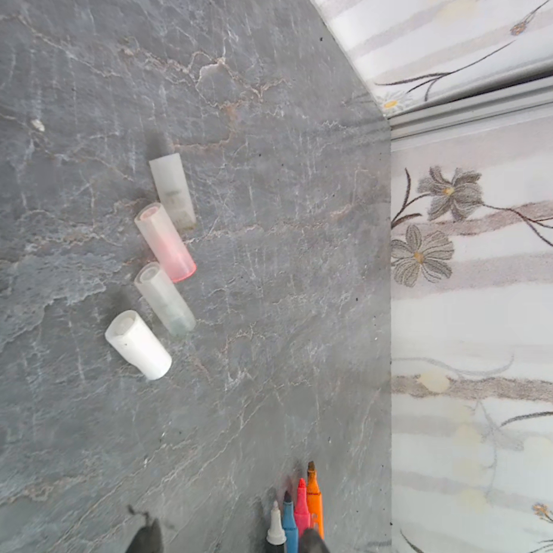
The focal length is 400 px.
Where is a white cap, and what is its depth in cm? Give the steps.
Pixel: (131, 338)
Opposite edges: (114, 318), (165, 372)
Size in pixels = sqrt((165 - 114)^2 + (372 - 318)^2) = 74 px
True size ≈ 3.3 cm
Distance = focal length * true size / size in pixels = 400 * 3.3 / 74 = 17.8 cm
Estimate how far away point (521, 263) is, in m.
0.616
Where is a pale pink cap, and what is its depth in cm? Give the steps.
Pixel: (155, 223)
Opposite edges: (145, 207), (185, 278)
Size in pixels = sqrt((185 - 145)^2 + (278 - 207)^2) = 81 px
True size ≈ 3.7 cm
Distance = focal length * true size / size in pixels = 400 * 3.7 / 81 = 18.3 cm
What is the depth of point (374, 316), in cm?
55.0
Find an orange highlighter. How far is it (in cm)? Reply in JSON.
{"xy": [315, 487], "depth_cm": 34.9}
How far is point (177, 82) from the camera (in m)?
0.216
